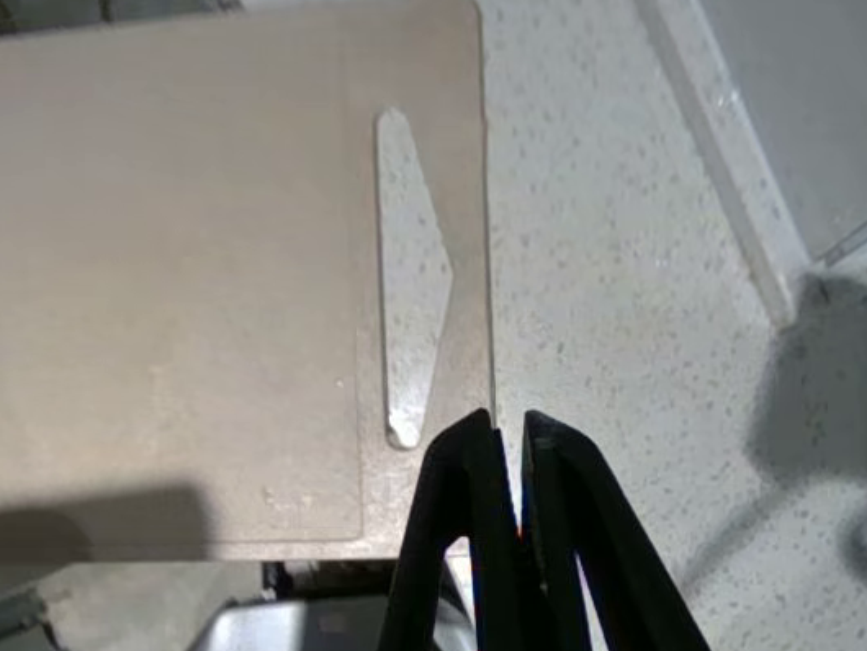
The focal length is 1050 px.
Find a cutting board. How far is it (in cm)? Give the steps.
Location: (62, 211)
Edges: (101, 29), (140, 558)
Span in the image = sqrt((140 - 101)^2 + (558 - 29)^2) = 530 px
Actual span: about 25.2 cm
Distance from the camera = focal length * actual span / span in the image = 1050 * 25.2 / 530 = 49.9 cm
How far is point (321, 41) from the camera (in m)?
0.47
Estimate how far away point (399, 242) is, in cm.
47.5
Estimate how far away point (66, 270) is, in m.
0.50
